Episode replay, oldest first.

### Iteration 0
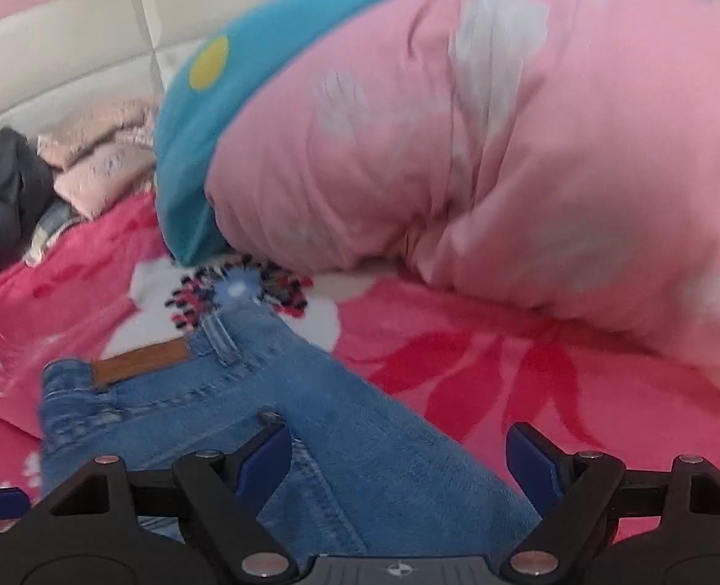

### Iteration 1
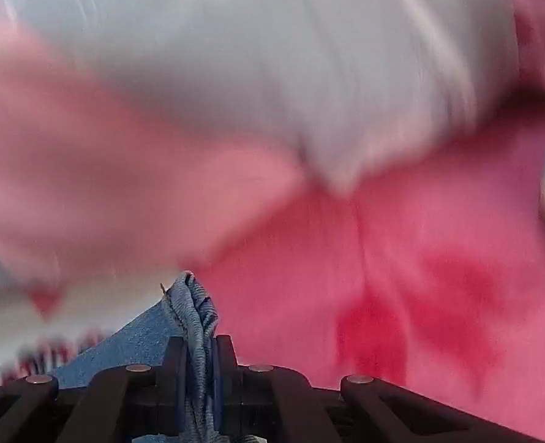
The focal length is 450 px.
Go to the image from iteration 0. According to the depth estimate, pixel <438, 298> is thirty centimetres from the camera.
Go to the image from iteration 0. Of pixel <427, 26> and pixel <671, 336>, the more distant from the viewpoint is pixel <427, 26>.
